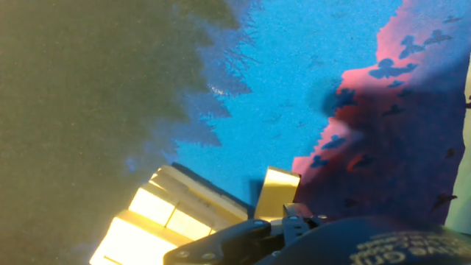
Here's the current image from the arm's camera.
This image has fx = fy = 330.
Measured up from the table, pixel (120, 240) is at eight centimetres.
